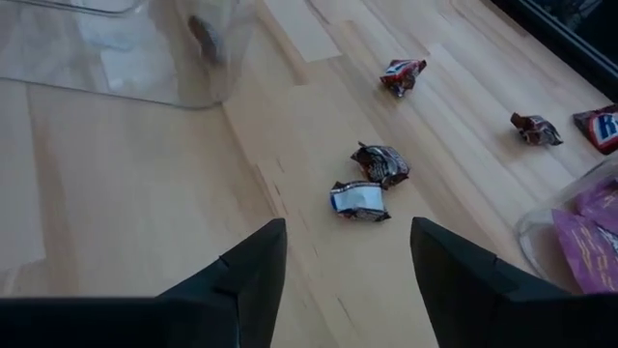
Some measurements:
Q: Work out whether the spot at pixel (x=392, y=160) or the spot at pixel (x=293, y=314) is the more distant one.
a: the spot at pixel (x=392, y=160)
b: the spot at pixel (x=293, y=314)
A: a
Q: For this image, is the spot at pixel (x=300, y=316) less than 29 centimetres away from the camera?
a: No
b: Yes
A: b
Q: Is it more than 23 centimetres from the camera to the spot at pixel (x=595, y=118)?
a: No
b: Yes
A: b
